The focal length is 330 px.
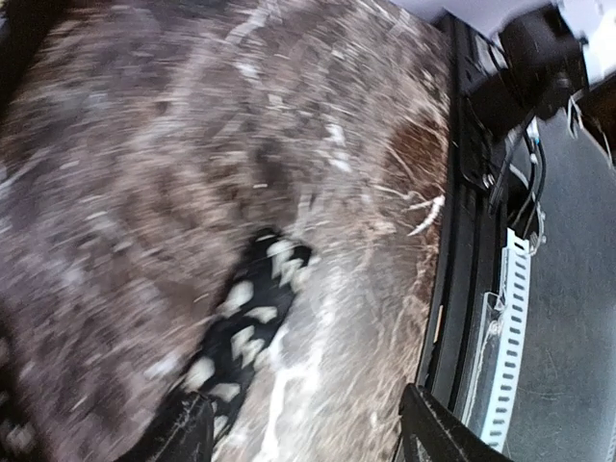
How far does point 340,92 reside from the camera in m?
0.269

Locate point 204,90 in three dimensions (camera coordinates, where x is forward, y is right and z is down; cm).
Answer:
(23.1, -7.3, -10.9)

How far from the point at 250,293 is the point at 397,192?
0.145 meters

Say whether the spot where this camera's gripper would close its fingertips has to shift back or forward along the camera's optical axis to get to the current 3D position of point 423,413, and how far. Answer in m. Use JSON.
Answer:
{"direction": "back", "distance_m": 0.022}

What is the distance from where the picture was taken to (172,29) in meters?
0.239

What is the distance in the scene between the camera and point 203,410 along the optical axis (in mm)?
78

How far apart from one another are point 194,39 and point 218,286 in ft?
0.682

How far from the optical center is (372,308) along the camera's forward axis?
0.733 ft

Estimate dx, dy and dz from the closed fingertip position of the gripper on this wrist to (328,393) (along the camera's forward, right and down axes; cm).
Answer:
(10.6, 1.6, 5.1)

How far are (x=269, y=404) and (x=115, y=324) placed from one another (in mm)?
106

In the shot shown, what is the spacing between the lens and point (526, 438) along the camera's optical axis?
23.2cm

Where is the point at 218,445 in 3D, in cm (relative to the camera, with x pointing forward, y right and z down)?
(16.9, -5.0, 13.0)

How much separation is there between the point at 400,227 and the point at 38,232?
261 mm

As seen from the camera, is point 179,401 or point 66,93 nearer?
point 179,401

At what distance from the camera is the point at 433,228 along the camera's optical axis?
0.258 m

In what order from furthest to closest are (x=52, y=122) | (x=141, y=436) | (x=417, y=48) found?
(x=417, y=48) > (x=52, y=122) > (x=141, y=436)

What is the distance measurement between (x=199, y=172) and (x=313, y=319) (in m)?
0.123

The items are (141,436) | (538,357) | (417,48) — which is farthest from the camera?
(417,48)

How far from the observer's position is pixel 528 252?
0.952 ft

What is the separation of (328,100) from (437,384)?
24.6cm

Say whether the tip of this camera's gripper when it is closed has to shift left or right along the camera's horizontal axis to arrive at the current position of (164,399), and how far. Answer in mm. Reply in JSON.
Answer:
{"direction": "left", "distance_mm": 83}

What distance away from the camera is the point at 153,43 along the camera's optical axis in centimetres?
23.0

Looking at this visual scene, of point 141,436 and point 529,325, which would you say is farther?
point 529,325

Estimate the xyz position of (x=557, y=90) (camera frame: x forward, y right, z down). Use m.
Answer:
(0.199, 0.215, -0.118)

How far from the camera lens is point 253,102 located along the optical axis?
0.789 ft

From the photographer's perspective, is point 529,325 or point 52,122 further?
point 529,325

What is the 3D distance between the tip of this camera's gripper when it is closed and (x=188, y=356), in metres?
0.113
